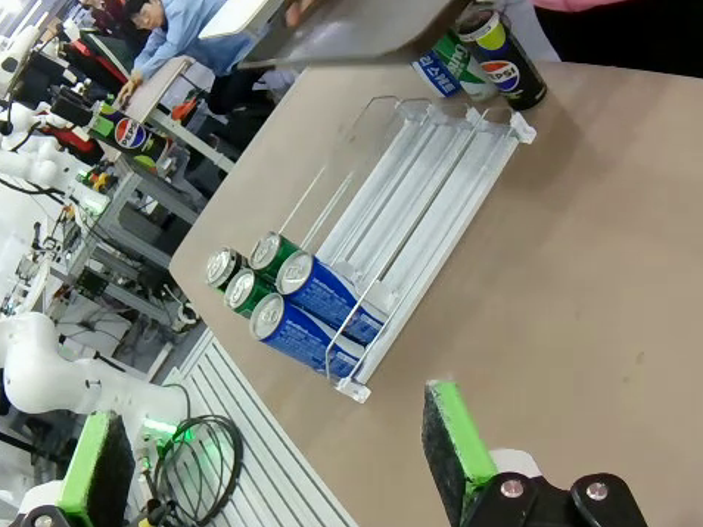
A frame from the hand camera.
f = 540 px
Scanning the image like a line of English text, which would you come to first, the black can @ (x=485, y=36) or the blue can @ (x=308, y=283)?
=> the blue can
Cropping slivers off the image's upper edge, which object is lost sooner, the black can @ (x=485, y=36) or the green can @ (x=246, y=290)?
=> the black can
